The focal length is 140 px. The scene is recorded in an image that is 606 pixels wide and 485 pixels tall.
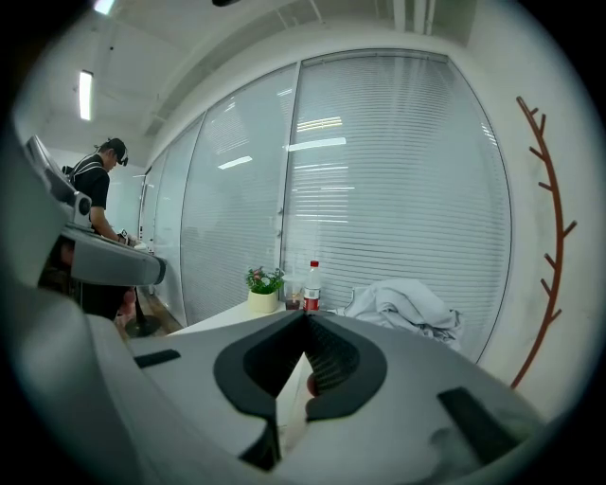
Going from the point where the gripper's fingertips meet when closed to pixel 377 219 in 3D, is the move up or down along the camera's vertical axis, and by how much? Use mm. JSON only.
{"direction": "up", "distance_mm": 132}

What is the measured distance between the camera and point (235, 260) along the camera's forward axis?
793 mm

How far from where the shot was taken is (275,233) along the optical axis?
26.72 inches

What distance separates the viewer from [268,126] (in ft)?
2.331

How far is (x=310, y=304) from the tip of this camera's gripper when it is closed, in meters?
0.449

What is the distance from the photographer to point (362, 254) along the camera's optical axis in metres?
0.537

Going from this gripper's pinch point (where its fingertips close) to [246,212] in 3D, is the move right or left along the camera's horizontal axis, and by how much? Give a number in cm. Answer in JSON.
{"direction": "left", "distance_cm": 30.6}

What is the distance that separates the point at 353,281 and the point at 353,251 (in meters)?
0.124

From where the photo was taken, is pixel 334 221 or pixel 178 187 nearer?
pixel 334 221

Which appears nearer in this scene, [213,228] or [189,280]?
[213,228]

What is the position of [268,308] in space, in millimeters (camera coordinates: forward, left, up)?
(536, 140, -279)

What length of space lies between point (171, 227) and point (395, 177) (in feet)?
6.239

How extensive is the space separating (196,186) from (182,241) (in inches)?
20.50

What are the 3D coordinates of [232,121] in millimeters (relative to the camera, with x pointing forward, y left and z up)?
(851, 546, 914)

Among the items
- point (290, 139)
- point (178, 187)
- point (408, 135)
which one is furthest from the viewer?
point (178, 187)

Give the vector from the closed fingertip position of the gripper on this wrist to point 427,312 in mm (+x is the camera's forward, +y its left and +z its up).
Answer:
(188, -352, -148)

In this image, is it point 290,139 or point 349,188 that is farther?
point 290,139

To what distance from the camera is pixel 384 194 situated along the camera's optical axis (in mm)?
503

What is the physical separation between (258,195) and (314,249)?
0.412 meters

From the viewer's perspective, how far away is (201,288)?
96.1cm

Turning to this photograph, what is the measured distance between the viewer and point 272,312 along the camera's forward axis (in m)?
0.544

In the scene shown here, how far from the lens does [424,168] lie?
0.434m

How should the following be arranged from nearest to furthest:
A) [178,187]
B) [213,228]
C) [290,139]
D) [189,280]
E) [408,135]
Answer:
[408,135]
[290,139]
[213,228]
[189,280]
[178,187]

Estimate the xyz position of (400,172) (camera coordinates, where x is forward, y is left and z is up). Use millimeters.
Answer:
(476, -389, 267)

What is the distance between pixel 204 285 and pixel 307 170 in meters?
1.065

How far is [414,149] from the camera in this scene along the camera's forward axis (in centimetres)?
44.5

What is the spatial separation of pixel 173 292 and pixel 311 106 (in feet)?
6.847
